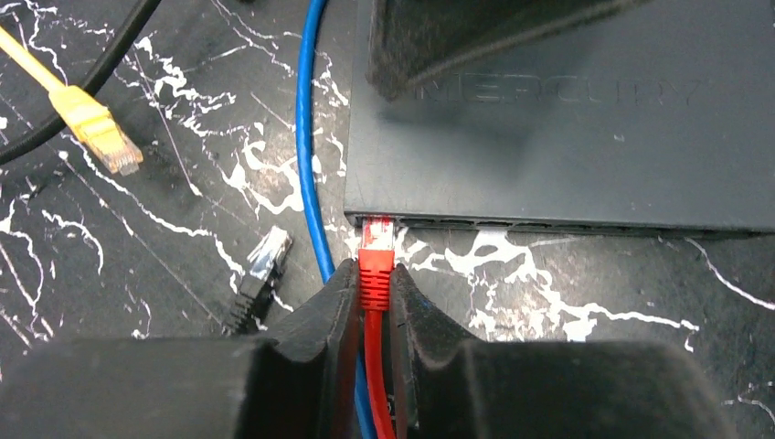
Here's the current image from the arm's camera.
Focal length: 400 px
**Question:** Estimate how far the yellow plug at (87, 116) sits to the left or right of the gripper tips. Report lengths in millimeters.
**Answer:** Just about 106 mm to the left.

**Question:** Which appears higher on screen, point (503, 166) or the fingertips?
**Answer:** Point (503, 166) is higher in the image.

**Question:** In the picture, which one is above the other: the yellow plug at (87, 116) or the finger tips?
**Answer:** In the picture, the yellow plug at (87, 116) is above the finger tips.

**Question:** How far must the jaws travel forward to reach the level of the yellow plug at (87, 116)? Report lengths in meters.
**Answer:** Something like 0.04 m.

